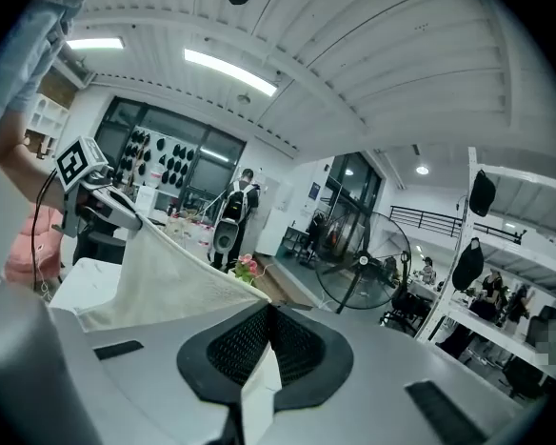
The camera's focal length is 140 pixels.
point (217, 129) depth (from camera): 2.87 metres
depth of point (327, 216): 4.52 metres
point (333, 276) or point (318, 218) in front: Point (333, 276)
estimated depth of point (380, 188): 5.80 metres
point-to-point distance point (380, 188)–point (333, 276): 6.61 metres
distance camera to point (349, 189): 5.02 metres
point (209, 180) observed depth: 3.00 metres
